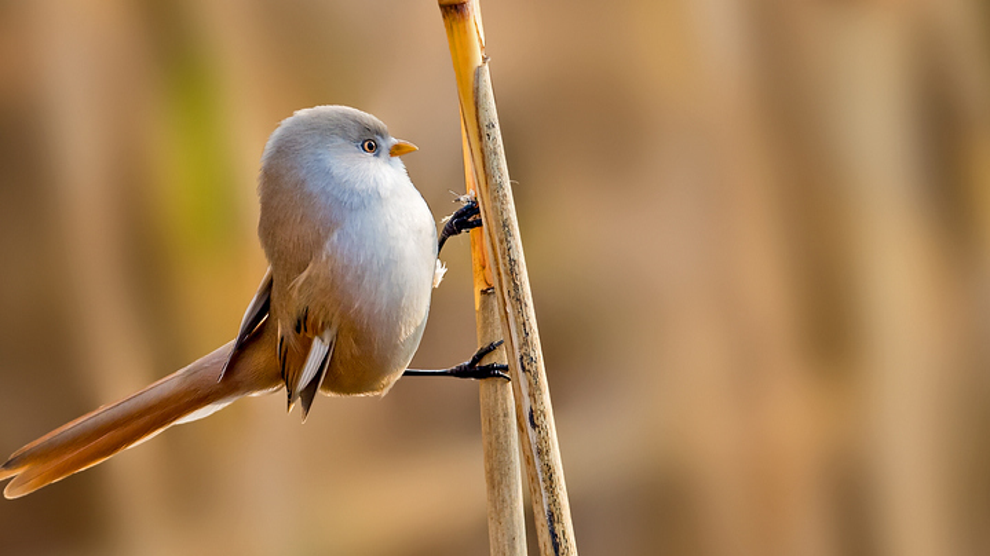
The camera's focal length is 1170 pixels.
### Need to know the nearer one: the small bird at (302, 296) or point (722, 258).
The small bird at (302, 296).

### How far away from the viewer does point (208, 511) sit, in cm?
40.1 cm.

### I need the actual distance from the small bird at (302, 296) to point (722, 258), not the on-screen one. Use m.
0.200 m.

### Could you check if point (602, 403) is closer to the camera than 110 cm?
Yes.

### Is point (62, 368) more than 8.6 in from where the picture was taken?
Yes.

